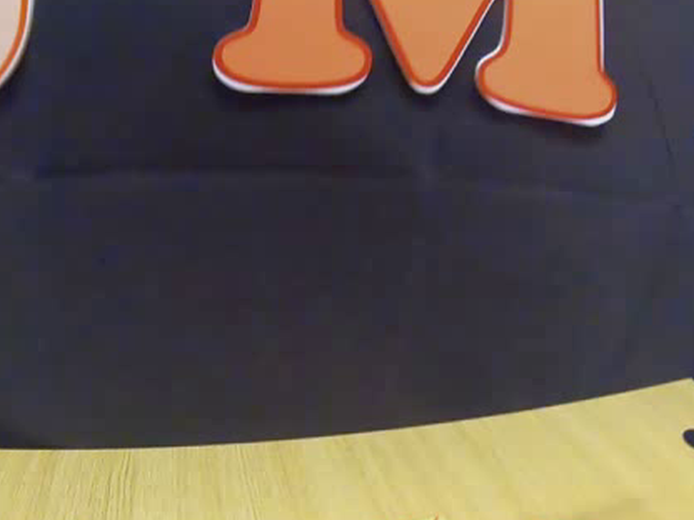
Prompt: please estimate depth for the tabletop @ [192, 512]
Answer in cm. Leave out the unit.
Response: 45.6

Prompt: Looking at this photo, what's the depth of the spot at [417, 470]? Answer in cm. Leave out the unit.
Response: 54.7

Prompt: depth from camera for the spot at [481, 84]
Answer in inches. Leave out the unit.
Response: 16.2

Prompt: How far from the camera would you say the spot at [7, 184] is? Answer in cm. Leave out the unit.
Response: 33.2

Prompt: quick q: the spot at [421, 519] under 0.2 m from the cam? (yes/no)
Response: No.

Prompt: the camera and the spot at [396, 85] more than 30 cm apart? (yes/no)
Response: Yes.

